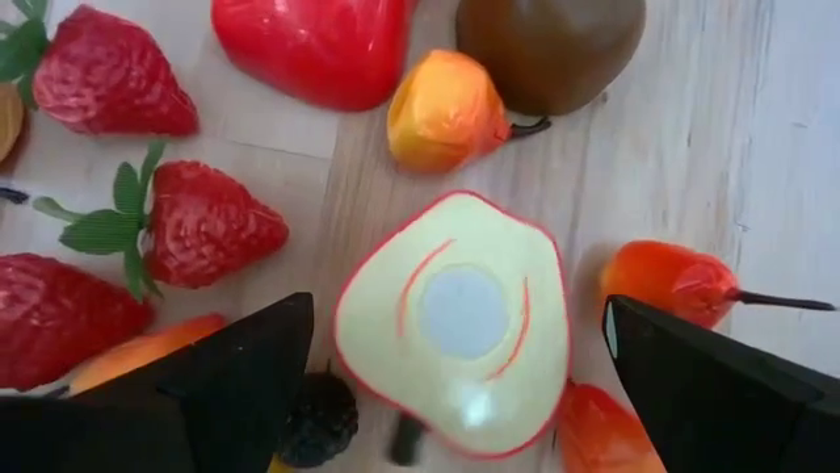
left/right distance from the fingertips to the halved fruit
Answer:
Left by 0.3 cm
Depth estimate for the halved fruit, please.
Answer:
Approximately 10.0 cm
